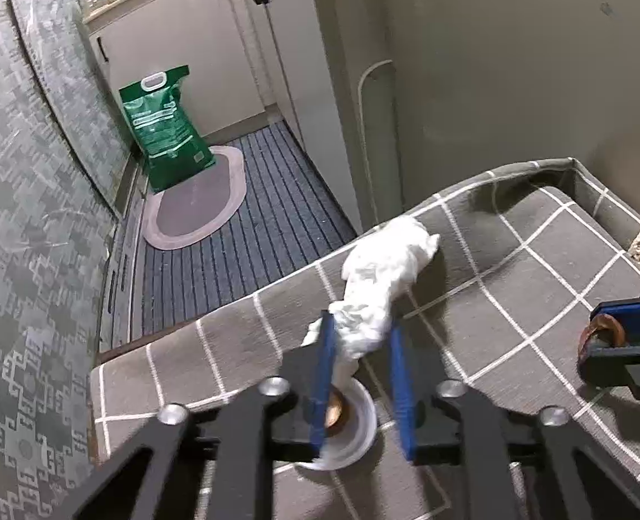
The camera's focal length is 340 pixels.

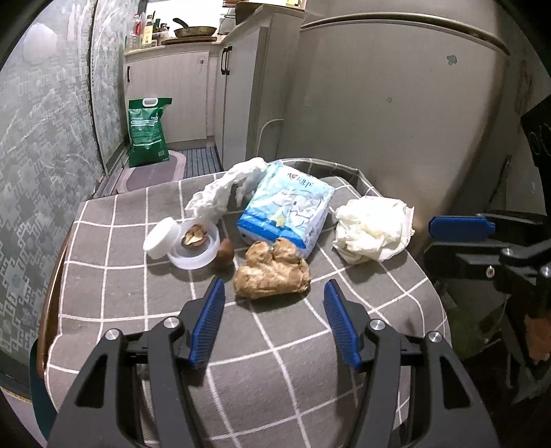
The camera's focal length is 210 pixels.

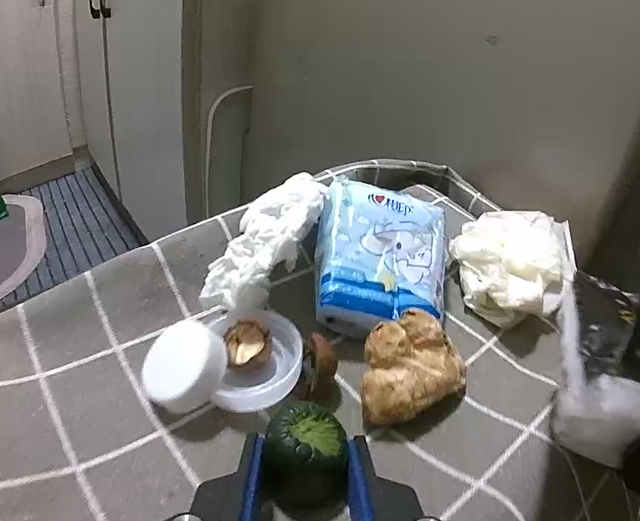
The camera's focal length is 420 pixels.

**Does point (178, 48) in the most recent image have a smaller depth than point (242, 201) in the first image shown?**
Yes

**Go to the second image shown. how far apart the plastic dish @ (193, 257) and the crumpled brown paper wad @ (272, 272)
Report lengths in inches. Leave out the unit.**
2.2

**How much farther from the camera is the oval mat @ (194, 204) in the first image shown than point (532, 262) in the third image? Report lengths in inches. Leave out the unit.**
35.1

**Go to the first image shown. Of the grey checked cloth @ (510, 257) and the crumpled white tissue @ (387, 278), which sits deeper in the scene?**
grey checked cloth

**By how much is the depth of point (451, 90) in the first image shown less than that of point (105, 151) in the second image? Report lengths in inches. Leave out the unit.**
20.3

